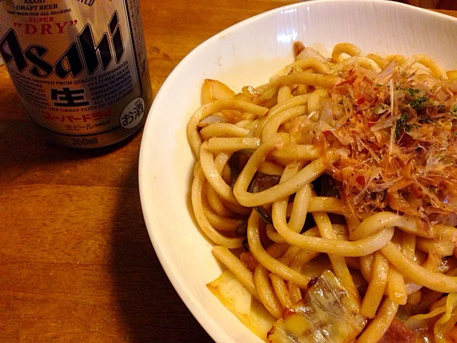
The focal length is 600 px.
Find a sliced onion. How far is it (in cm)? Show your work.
Pixel: (211, 120)
Opposite edges: (197, 125), (225, 117)
Apparent size = √((225 − 197)² + (125 − 117)²) = 29 px
Real size ≈ 1.5 cm
Distance = focal length × real size ÷ apparent size = 600 × 1.5 ÷ 29 = 31.0 cm
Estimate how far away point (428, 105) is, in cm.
26.4
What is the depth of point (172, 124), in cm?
29.4
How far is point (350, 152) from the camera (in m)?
0.260
